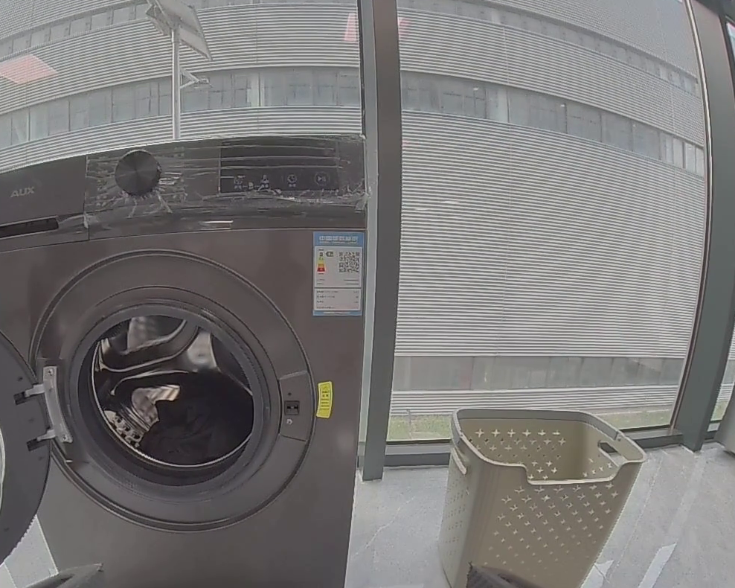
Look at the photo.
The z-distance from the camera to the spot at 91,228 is 43 cm.
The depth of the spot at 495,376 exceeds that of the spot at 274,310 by 75 cm.
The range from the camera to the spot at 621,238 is 128 cm.
